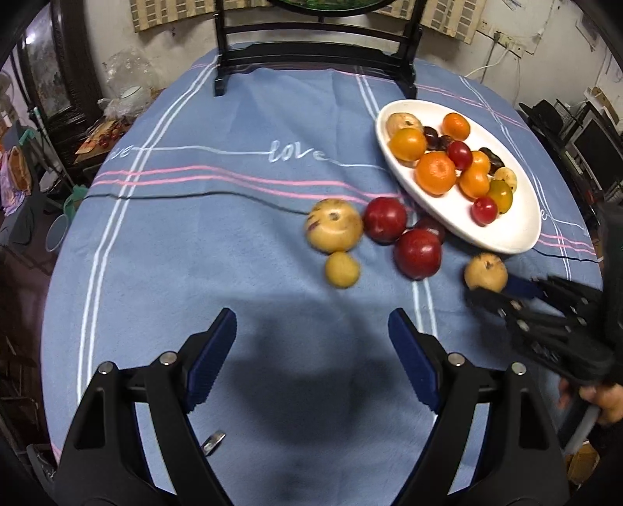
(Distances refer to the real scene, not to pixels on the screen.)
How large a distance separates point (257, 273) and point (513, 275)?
0.232m

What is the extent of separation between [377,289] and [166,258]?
180mm

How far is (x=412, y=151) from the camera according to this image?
219 millimetres

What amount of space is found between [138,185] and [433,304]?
317 mm

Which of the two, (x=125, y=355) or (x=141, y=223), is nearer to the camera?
(x=125, y=355)

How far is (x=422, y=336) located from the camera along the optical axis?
0.087 m

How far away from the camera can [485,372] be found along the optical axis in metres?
0.063

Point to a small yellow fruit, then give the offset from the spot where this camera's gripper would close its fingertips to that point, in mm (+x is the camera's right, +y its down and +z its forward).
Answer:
(342, 269), offset (23, -18, 42)

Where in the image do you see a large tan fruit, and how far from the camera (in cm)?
[335, 225], 17.9 cm

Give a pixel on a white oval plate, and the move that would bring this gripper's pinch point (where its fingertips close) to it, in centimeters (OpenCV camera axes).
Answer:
(506, 229), offset (23.6, -5.5, 8.7)

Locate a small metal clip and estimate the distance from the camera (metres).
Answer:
(213, 441), 0.120 metres

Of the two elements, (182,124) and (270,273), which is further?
(182,124)

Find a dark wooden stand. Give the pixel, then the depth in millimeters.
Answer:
[315, 58], 335 millimeters

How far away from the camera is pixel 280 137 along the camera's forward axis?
251 millimetres

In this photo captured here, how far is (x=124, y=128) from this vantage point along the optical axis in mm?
677

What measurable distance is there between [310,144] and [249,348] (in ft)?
0.691

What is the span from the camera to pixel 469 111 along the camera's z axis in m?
0.341

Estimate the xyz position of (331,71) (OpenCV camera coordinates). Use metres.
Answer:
(0.037, -0.328, 0.357)

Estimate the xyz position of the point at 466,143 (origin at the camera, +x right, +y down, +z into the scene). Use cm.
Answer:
(23.8, -15.8, 28.4)

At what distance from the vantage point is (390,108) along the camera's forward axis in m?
0.258

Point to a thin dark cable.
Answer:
(194, 195)

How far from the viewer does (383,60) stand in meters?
0.335
